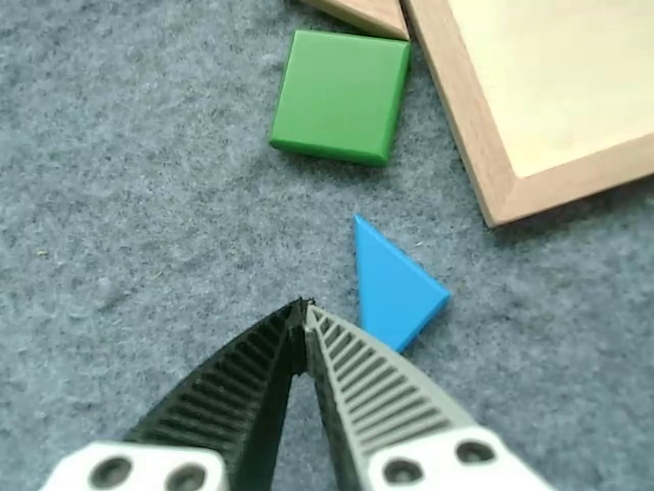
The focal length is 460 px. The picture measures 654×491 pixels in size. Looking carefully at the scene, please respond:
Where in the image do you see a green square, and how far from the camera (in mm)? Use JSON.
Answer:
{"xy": [342, 94], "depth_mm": 132}

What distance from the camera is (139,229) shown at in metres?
0.150

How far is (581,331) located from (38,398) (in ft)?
0.551

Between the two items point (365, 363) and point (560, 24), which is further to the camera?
point (560, 24)

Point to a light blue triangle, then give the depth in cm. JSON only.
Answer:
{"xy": [393, 292], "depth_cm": 12.6}

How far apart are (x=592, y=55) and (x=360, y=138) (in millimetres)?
68

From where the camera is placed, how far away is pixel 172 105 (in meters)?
0.151

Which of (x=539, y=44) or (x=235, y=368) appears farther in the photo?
(x=539, y=44)

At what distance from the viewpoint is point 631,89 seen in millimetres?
126

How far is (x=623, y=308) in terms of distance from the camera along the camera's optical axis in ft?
0.409

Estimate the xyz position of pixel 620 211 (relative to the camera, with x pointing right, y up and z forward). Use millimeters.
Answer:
(80, 9, 127)

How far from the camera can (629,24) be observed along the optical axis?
0.417 feet

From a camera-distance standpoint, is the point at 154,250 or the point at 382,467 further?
the point at 154,250

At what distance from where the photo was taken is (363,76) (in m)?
0.132

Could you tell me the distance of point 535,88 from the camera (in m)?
0.130

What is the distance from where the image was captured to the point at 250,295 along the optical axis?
0.142m

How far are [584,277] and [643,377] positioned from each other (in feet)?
0.098

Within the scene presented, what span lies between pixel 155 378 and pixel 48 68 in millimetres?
113

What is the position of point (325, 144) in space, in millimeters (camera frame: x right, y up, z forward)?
(0, 29, 132)
